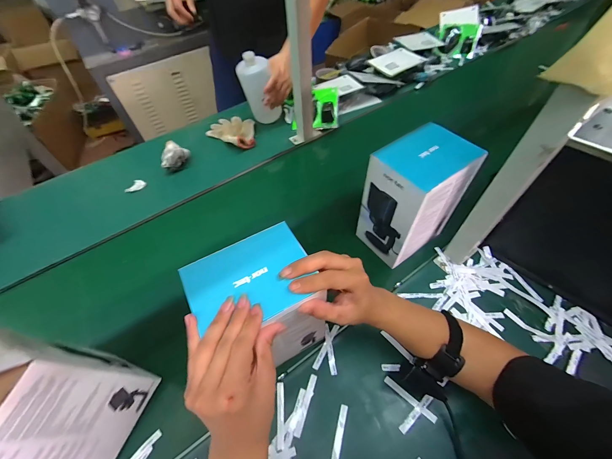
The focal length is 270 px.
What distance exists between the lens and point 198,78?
1594 mm

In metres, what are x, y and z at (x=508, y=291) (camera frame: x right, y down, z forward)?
(0.398, 0.121, 0.533)

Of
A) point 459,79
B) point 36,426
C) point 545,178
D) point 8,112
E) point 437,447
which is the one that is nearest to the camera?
point 36,426

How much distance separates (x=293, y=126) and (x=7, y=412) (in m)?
0.853

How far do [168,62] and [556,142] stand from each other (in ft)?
5.865

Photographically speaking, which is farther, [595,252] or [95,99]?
[95,99]

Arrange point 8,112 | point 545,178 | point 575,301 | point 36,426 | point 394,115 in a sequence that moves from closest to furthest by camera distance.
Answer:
1. point 36,426
2. point 545,178
3. point 575,301
4. point 394,115
5. point 8,112

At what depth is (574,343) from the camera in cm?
47.4

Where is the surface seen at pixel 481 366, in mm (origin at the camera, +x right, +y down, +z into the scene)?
(239, 187, 371)

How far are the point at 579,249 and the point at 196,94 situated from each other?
1.852 meters

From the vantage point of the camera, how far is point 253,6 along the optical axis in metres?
0.912

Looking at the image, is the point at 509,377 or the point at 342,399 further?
the point at 342,399

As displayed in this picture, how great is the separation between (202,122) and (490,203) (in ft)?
3.046

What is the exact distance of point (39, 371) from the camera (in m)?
0.283

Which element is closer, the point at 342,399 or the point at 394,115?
the point at 342,399

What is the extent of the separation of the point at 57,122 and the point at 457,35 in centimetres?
266.6

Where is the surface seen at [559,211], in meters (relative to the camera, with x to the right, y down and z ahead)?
(0.451, -0.032, 0.485)

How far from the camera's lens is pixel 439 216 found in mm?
510

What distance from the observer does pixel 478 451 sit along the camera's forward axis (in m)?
0.380

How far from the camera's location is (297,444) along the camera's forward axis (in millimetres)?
410

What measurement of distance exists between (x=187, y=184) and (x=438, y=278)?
696 millimetres

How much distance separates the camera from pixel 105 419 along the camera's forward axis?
1.235 feet

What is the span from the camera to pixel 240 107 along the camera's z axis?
3.201 feet
